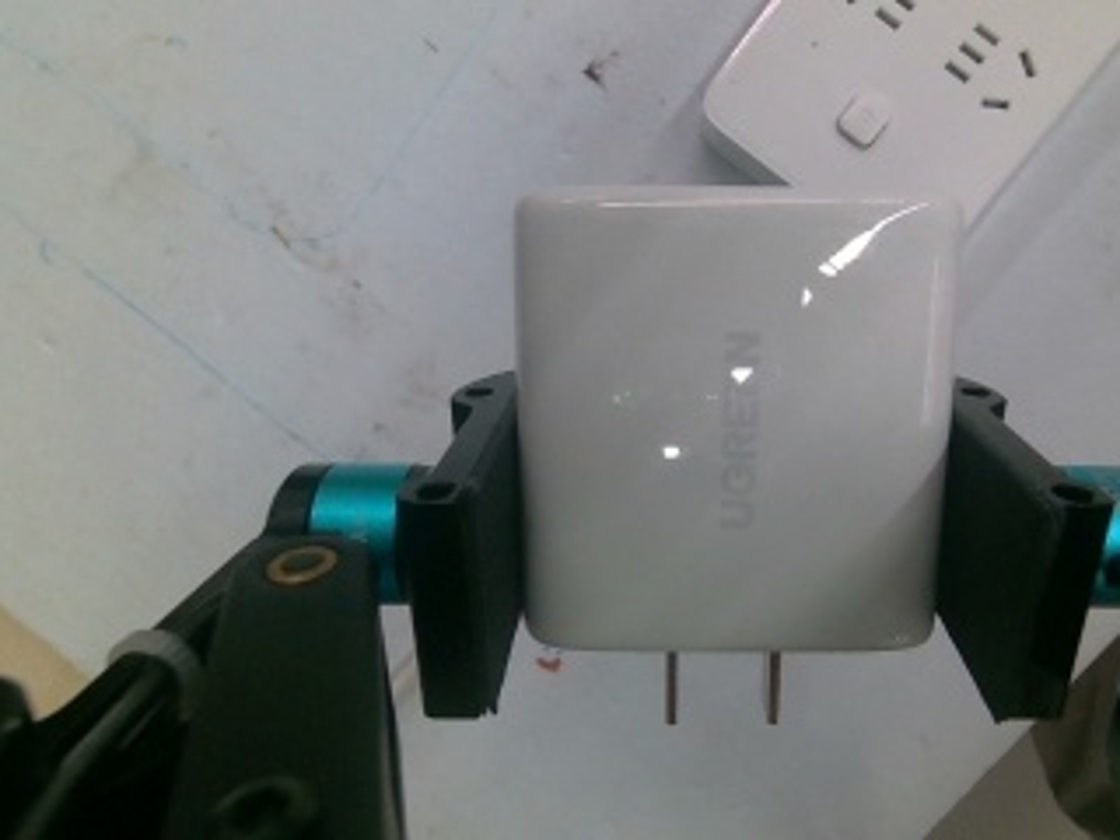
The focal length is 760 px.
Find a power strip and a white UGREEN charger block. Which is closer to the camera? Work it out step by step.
Power strip: at (901, 96), depth ≈ 21.8 cm
White UGREEN charger block: at (736, 309), depth ≈ 8.7 cm
Depths: 8.7 < 21.8
Answer: white UGREEN charger block
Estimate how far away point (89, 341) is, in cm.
28.3
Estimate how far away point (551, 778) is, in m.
0.282
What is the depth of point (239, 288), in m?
0.276
